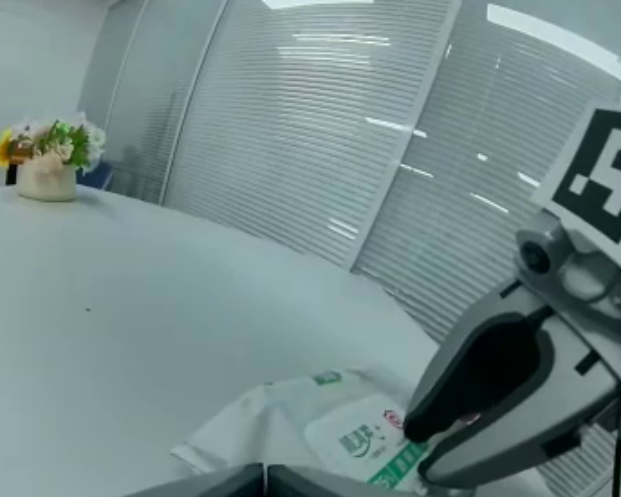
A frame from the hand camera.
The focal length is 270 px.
From where the picture was taken, the pack seen at (309,423) is about 13cm away.
From the viewpoint of this photo, the point at (278,190) is 109cm away.
The point at (305,116) is at a depth of 105cm.
The depth of the point at (56,225) exceeds that of the point at (33,333) by 20cm.
